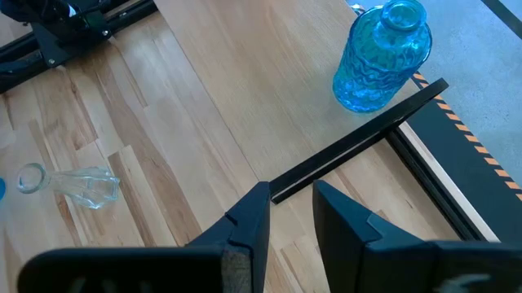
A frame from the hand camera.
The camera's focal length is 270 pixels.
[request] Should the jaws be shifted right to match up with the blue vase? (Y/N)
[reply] Y.
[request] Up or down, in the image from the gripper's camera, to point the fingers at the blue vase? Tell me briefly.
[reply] The gripper should go up.
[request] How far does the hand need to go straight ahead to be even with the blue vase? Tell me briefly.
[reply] Looks like 0.11 m.
